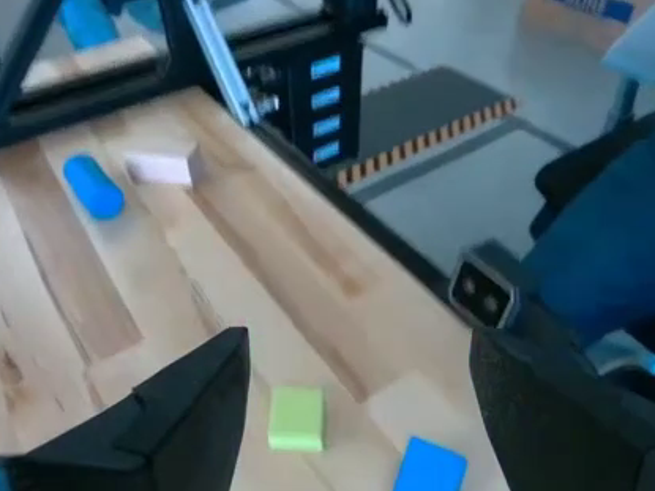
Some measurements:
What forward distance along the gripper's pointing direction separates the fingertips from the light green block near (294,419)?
5.5in.
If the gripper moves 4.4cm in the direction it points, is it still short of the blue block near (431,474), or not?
Yes.
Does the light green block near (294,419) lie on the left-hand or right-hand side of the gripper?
Left.
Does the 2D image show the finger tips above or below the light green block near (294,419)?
Above.
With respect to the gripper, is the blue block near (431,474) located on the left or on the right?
Right.
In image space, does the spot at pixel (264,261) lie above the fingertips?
Yes.
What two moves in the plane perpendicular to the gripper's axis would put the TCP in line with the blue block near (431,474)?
Right by 1.7in, then down by 5.0in.
